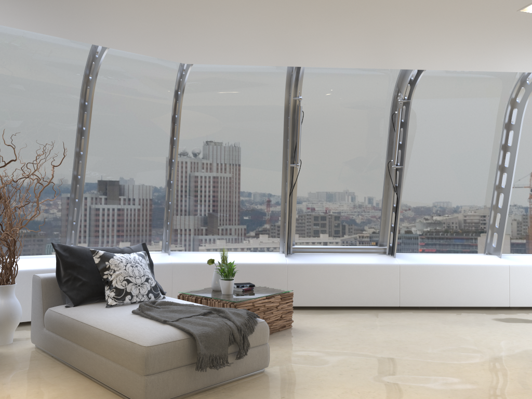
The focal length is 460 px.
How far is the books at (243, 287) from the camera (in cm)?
527.1
